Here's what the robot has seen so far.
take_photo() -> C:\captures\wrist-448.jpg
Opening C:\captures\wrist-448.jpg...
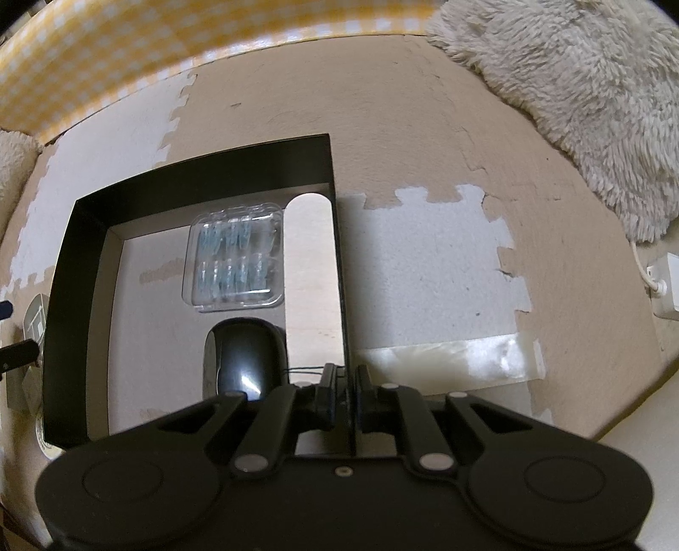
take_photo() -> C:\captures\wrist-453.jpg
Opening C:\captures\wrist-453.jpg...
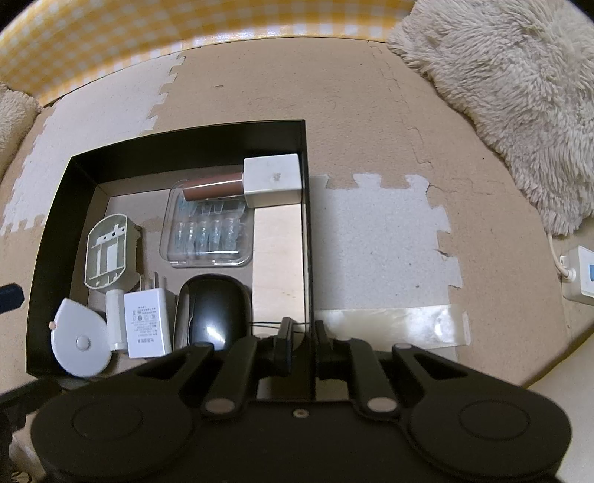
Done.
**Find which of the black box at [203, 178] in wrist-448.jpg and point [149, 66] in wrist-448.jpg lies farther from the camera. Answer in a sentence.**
Of the black box at [203, 178] in wrist-448.jpg and point [149, 66] in wrist-448.jpg, the camera is farther from point [149, 66] in wrist-448.jpg.

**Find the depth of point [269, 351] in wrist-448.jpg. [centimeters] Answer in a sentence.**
Along the camera's viewing axis, point [269, 351] in wrist-448.jpg is 16.6 cm out.

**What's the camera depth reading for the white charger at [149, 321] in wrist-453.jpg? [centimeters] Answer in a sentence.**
The depth of the white charger at [149, 321] in wrist-453.jpg is 16.1 cm.

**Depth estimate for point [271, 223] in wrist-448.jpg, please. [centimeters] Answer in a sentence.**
Point [271, 223] in wrist-448.jpg sits 20.4 cm from the camera.

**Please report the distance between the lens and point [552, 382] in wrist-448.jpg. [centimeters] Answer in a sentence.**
Measured from the camera, point [552, 382] in wrist-448.jpg is 17.3 cm away.

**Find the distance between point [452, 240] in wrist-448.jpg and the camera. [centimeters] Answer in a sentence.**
Point [452, 240] in wrist-448.jpg is at a depth of 20.9 cm.

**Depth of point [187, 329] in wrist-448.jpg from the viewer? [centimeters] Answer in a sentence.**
From the lens, point [187, 329] in wrist-448.jpg is about 19.9 cm away.

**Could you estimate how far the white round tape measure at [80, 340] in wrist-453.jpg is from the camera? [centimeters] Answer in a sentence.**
The range from the camera to the white round tape measure at [80, 340] in wrist-453.jpg is 14.5 cm.

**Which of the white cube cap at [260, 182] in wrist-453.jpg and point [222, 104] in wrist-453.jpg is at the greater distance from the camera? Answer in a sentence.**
Of the two, the white cube cap at [260, 182] in wrist-453.jpg and point [222, 104] in wrist-453.jpg, the farther is point [222, 104] in wrist-453.jpg.

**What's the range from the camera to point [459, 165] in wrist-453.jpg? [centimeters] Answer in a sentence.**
The depth of point [459, 165] in wrist-453.jpg is 23.6 cm.

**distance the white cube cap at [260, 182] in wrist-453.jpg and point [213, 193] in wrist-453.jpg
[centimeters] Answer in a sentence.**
The distance of the white cube cap at [260, 182] in wrist-453.jpg from point [213, 193] in wrist-453.jpg is about 3.5 cm.

